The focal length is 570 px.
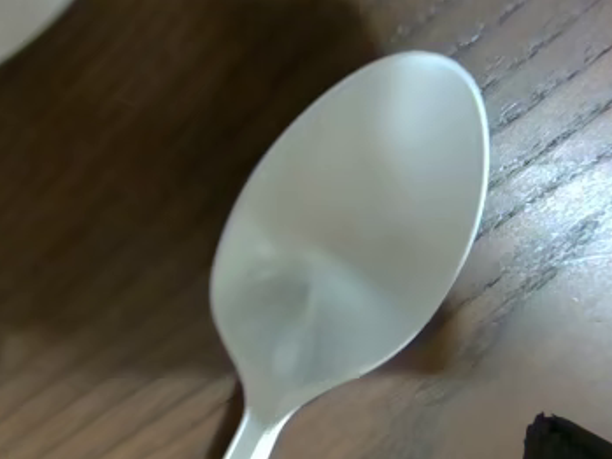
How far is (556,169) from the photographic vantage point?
0.325ft

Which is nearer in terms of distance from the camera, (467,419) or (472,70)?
(472,70)

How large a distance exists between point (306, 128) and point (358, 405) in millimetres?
58

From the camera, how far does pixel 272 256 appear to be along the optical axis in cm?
10.1

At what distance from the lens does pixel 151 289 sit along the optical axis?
0.333 feet

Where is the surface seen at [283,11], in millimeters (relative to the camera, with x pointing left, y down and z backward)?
(4, -32, -86)

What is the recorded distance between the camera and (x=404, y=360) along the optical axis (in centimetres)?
11.2

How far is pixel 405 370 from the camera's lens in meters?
0.113

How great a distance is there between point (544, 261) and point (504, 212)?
0.51 inches

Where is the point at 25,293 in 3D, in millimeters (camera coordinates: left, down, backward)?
(52, 12, -100)

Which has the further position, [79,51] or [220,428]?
[220,428]

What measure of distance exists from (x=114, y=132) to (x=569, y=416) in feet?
0.344

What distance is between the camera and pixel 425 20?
0.088 meters

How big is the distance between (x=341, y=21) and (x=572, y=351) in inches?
3.01

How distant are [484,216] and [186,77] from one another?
5.5 cm

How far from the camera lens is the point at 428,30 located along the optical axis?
89 mm

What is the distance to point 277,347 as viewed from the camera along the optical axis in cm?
10.4

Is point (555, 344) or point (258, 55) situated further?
point (555, 344)

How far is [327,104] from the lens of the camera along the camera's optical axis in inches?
3.57

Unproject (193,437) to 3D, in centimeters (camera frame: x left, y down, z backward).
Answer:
(2.3, 4.3, -11.5)
